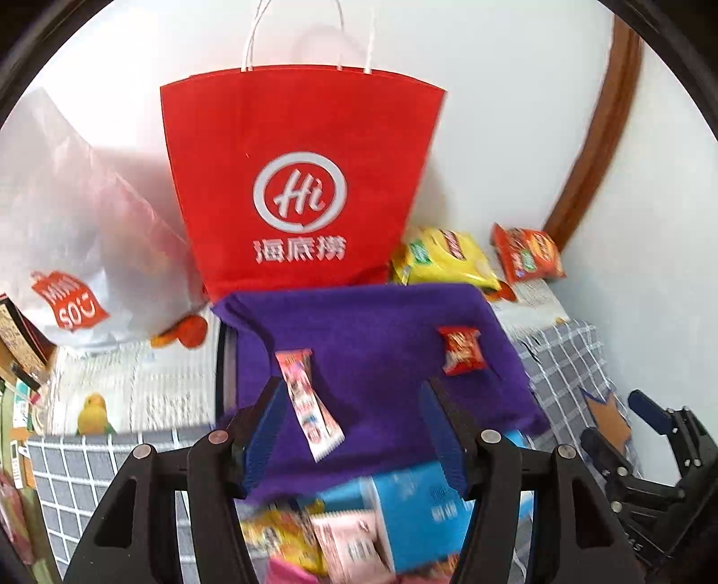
Q: Check whether the camera can see a purple towel.
A: yes
Q: Tell me the distance from the viewpoint to the spot at pixel (366, 532).
A: 17.2 cm
Q: Point to a red paper bag, then give the depth in cm.
A: (300, 188), 22.5 cm
Q: So how far away from us is the spot at pixel (256, 527) in this picture?
A: 14.3 cm
Q: Find a small red snack packet. Give the pixel, then the depth in cm.
A: (461, 351), 31.1 cm
